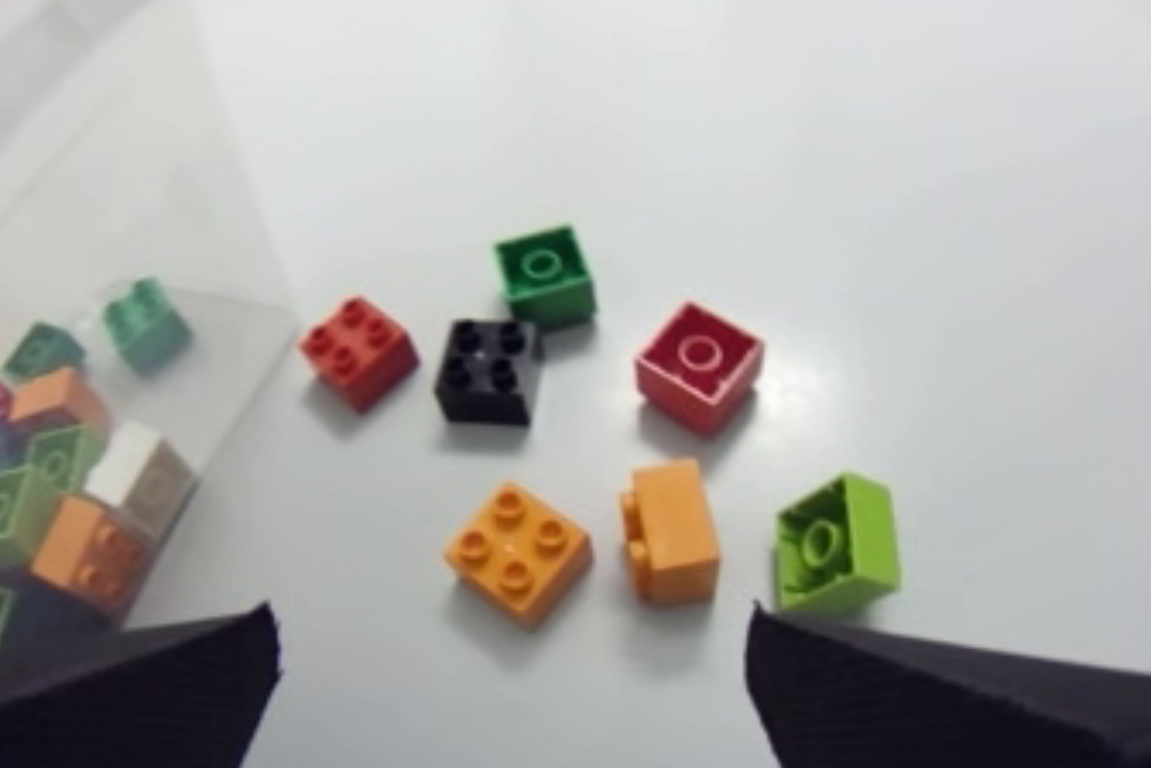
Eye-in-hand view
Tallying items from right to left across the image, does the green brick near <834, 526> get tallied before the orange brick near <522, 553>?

yes

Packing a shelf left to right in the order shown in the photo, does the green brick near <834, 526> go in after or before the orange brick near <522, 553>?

after

